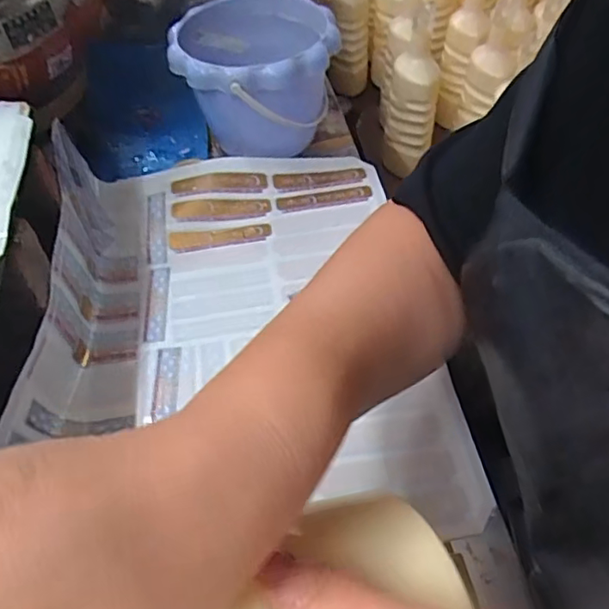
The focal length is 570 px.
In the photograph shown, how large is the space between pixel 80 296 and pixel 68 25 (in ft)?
0.703

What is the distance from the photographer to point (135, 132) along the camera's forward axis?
0.643 metres

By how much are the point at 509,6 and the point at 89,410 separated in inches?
32.80

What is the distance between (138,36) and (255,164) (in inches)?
12.87

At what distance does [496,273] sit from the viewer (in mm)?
245

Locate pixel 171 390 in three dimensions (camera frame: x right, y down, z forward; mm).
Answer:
(-99, 66, 428)

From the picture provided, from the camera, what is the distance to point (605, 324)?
0.694ft

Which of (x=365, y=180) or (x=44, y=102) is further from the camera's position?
(x=365, y=180)

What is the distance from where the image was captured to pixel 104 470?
0.153m

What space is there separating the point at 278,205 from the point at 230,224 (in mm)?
50

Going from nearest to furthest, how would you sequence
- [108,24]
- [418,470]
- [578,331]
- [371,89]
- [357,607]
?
[357,607], [578,331], [418,470], [108,24], [371,89]

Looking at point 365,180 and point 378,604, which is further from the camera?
point 365,180

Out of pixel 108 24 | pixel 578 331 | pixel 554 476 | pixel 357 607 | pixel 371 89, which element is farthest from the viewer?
pixel 371 89

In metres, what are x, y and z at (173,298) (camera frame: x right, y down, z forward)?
(-0.111, -0.004, 0.492)

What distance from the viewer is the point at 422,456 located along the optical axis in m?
0.381

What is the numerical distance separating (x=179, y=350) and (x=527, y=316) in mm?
290

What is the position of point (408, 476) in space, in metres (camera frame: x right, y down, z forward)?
(0.070, 0.117, 0.375)

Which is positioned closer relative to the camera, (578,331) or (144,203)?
(578,331)

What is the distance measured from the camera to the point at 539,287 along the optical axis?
9.04 inches

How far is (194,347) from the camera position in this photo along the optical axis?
45.4 cm

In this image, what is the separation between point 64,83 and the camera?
1.713ft

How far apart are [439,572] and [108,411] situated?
0.285 meters

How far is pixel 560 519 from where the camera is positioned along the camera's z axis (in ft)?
0.828
